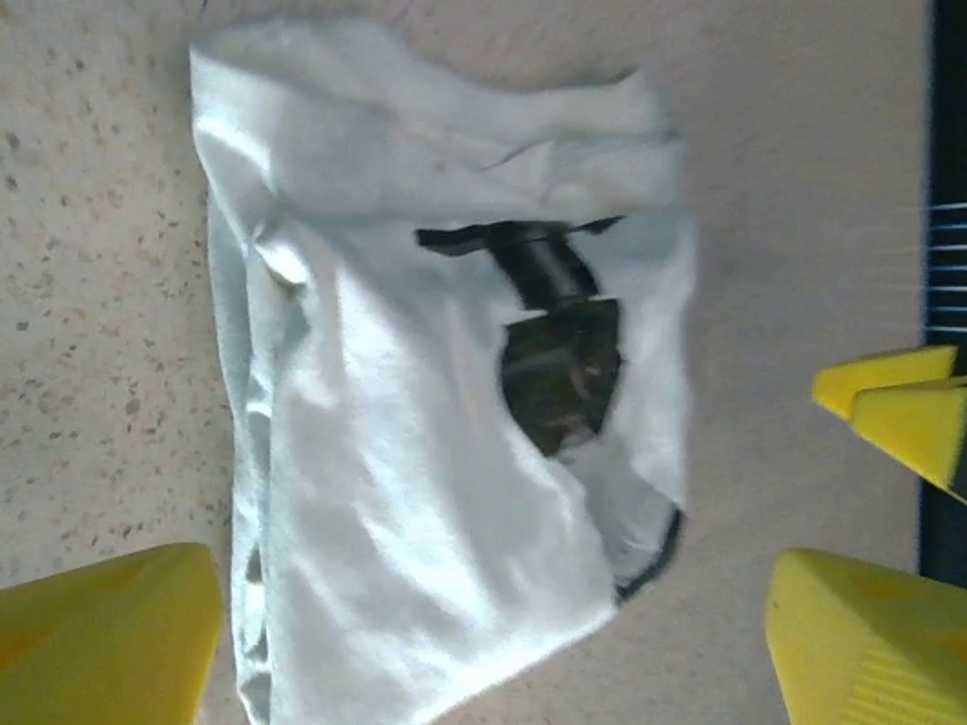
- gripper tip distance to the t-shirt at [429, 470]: 14.1 cm
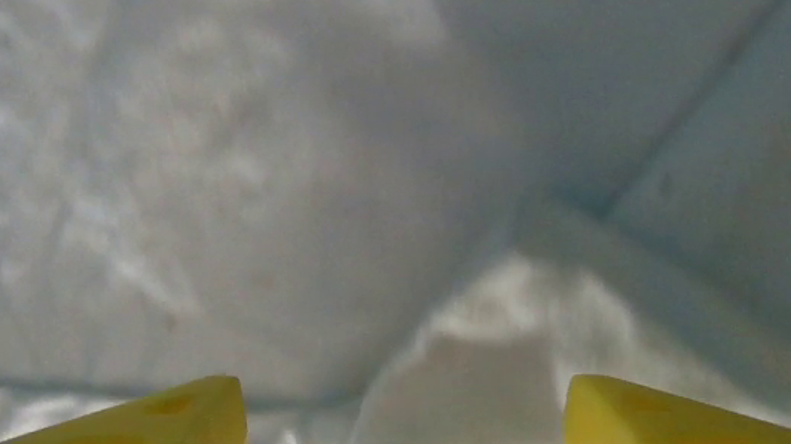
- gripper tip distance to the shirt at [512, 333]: 4.6 cm
